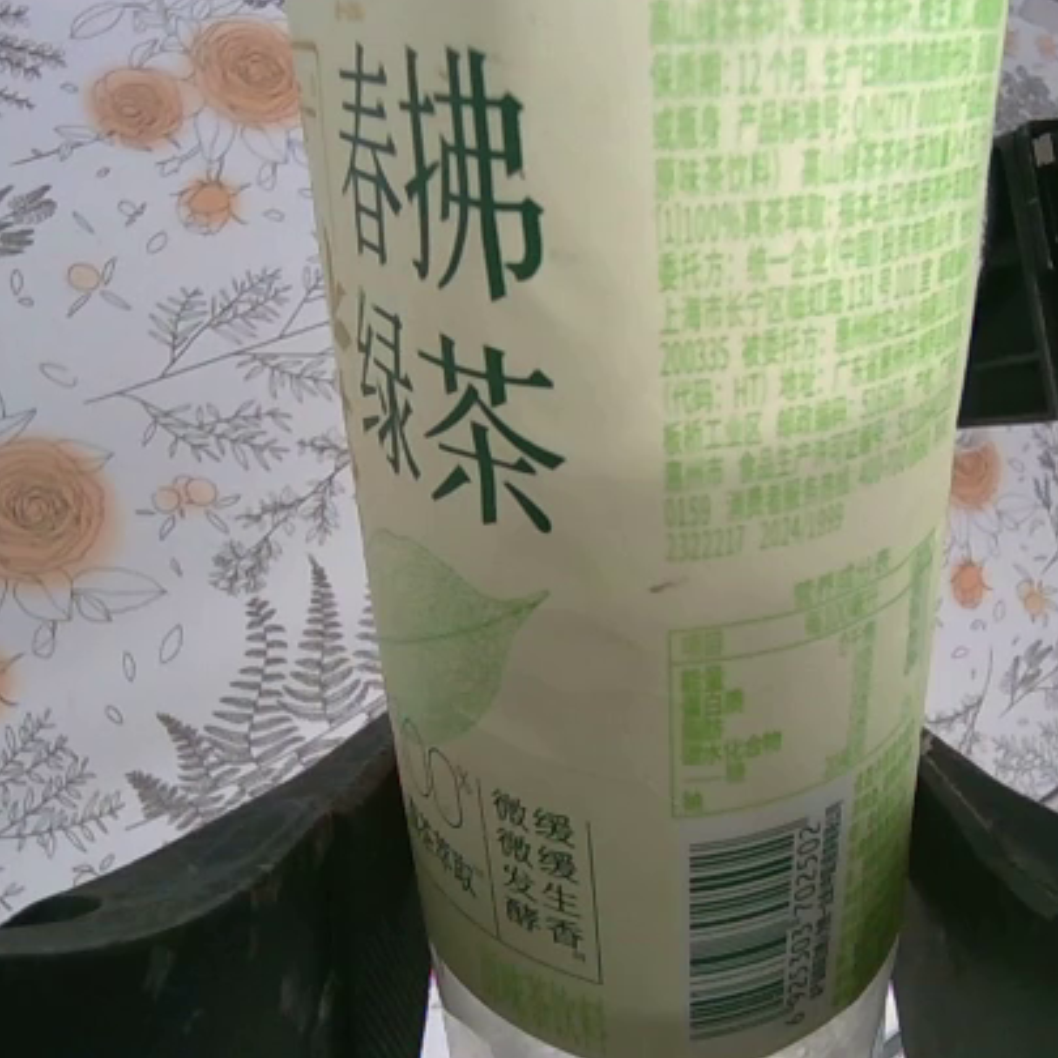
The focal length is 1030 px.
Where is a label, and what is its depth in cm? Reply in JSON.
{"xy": [649, 215], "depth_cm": 6.2}
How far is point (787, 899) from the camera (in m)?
0.092
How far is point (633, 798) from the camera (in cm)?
8.3
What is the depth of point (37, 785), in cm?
29.8
